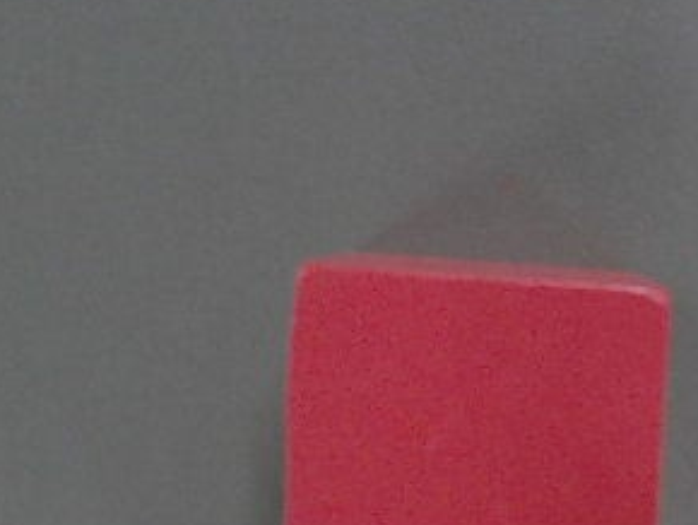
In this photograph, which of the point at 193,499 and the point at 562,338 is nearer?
the point at 562,338

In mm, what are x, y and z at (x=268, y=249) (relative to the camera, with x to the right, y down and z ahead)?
(-14, -2, 199)

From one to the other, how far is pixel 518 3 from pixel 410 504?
9.0 cm

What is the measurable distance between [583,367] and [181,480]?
8.8cm

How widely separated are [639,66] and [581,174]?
0.067ft

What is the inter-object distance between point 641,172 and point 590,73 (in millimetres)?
19

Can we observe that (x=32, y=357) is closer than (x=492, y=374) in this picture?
No

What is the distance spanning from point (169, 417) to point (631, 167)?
3.68 inches

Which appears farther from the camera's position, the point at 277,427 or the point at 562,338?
the point at 277,427

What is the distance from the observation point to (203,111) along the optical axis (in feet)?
0.656

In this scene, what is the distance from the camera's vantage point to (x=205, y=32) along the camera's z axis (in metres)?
0.199

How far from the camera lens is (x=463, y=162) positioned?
0.637 ft

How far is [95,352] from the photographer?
0.671 feet

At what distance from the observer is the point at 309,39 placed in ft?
0.647

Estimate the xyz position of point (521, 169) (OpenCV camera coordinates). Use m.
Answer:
(0.030, -0.016, 0.193)

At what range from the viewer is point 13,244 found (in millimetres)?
206

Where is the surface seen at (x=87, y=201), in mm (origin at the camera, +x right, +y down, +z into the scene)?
(-46, -10, 203)

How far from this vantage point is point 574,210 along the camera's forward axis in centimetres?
19.2

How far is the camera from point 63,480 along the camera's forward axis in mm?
206

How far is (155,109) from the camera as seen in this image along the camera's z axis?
0.201 m
